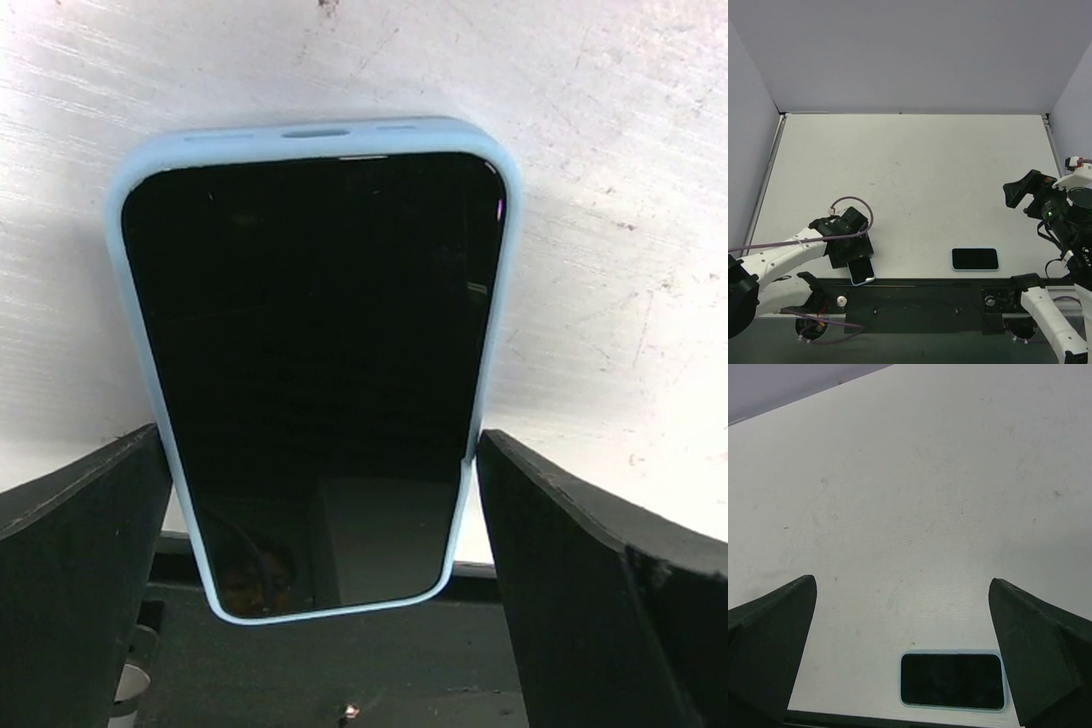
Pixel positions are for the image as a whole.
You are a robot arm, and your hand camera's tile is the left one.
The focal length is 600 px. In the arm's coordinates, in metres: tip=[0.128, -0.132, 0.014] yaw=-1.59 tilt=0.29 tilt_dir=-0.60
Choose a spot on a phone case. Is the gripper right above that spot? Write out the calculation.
Phone case: at (316, 134)
Going straight down, the gripper lands at: (322, 439)
Error right in the image: about 0.001 m
Error up in the image: about 0.075 m
Image right, in the arm's axes = (cos(yaw), sin(yaw)) = (cos(-1.59), sin(-1.59)) = (-0.019, -1.000)
Image up, in the arm's axes = (-sin(yaw), cos(yaw)) = (1.000, -0.019)
Move = error right * image right + error up * image up = 0.001 * (-0.019, -1.000) + 0.075 * (1.000, -0.019) = (0.075, -0.002) m
Target = tip + move = (0.128, -0.132) + (0.075, -0.002) = (0.203, -0.134) m
Length of the move = sqrt(0.075^2 + (-0.002)^2) = 0.075 m
Lined up (within 0.02 m)? 0.075 >= 0.02, so no
